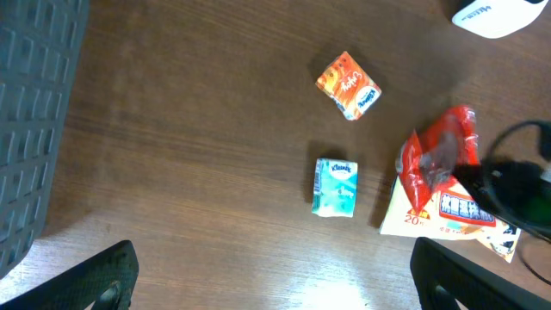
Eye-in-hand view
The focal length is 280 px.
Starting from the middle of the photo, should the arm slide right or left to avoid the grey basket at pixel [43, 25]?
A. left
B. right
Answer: B.
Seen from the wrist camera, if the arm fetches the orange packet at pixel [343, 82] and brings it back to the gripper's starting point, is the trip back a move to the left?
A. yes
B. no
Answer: A.
